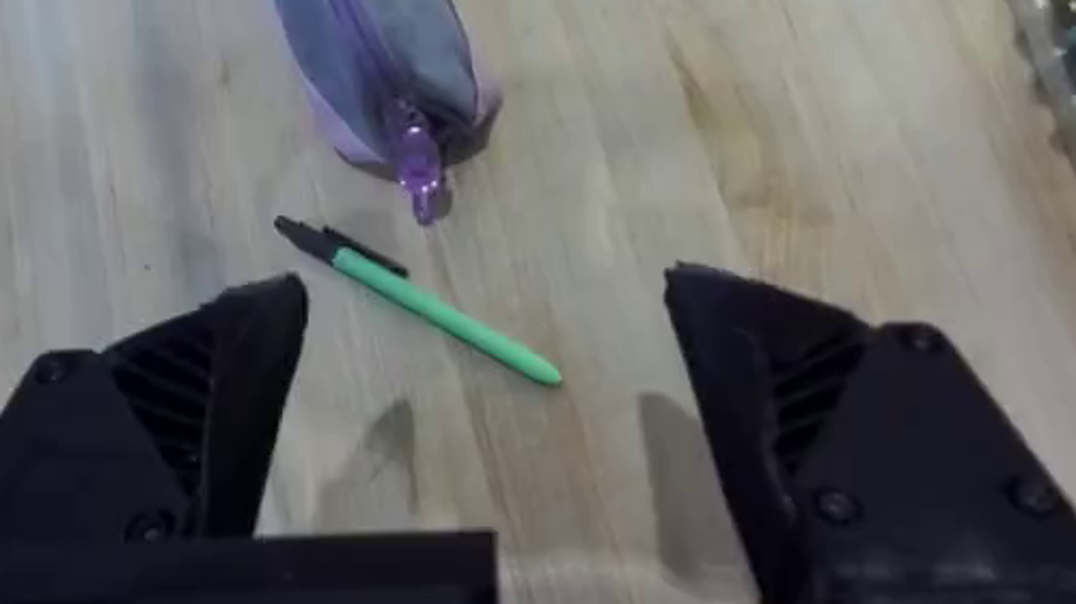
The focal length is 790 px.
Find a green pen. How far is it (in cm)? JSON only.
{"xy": [326, 242], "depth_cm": 35.7}
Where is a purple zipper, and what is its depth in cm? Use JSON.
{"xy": [417, 156], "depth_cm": 32.9}
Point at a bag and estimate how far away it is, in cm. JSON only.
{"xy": [402, 102], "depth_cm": 30.9}
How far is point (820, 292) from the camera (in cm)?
35.0
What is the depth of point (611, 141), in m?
0.372
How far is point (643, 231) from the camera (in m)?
0.360
